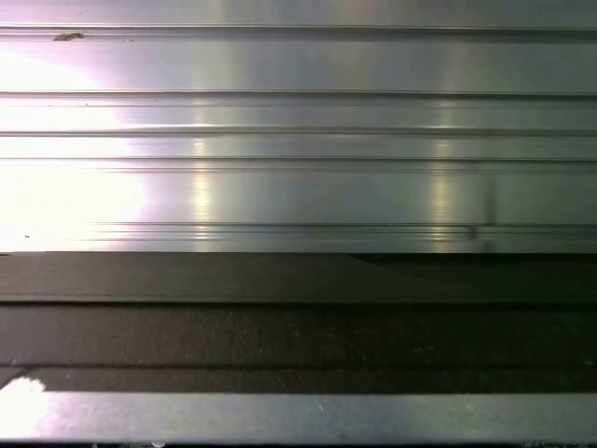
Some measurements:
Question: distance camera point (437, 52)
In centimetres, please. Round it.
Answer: About 22 cm.

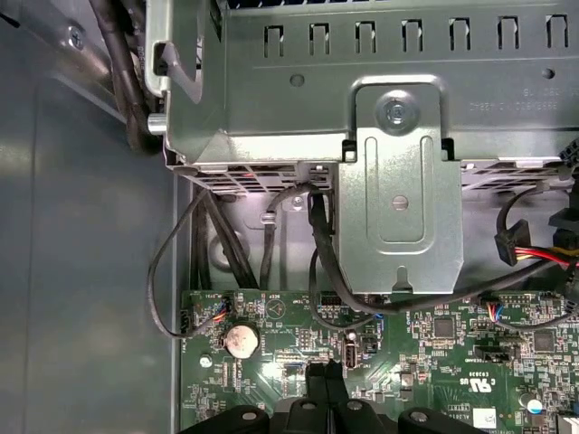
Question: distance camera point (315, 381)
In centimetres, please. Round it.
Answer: About 13 cm.

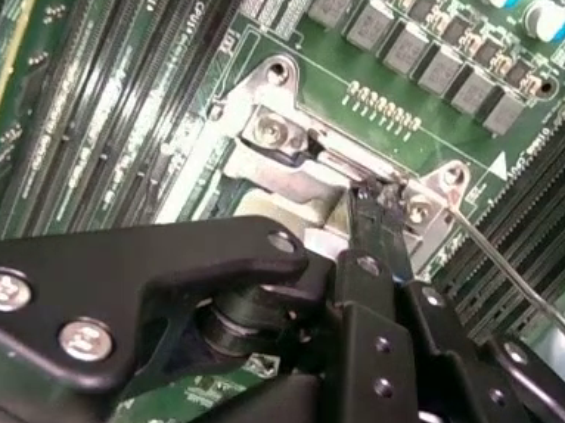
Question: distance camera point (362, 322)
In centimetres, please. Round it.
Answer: About 10 cm.

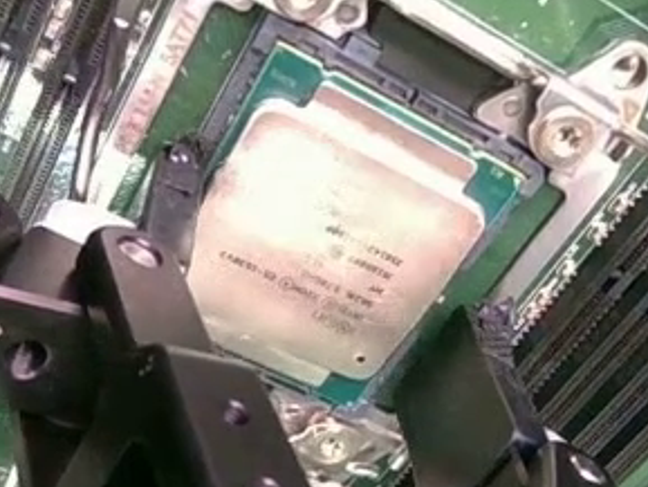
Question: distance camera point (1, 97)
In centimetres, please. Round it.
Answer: About 13 cm.

